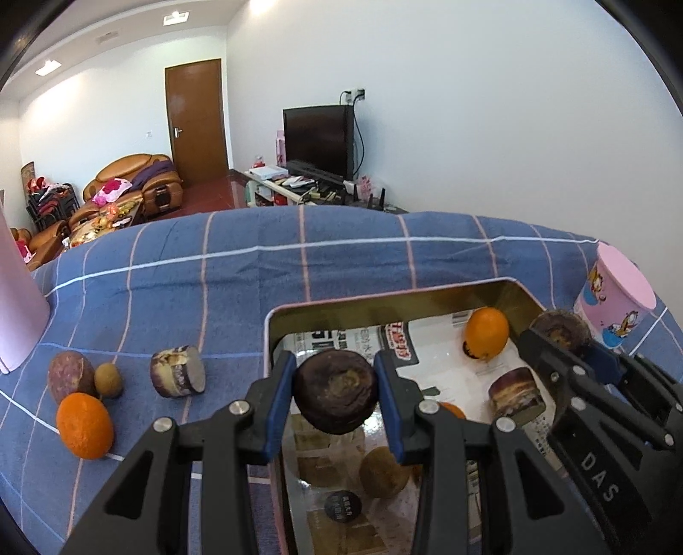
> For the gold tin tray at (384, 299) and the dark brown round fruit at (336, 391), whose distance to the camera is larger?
The gold tin tray
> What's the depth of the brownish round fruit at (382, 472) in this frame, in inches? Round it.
4 inches
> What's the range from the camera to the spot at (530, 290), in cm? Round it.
22 centimeters
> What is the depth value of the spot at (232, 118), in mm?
2995 millimeters
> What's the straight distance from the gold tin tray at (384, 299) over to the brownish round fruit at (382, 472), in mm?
108 millimeters
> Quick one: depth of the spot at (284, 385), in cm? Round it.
9 centimeters
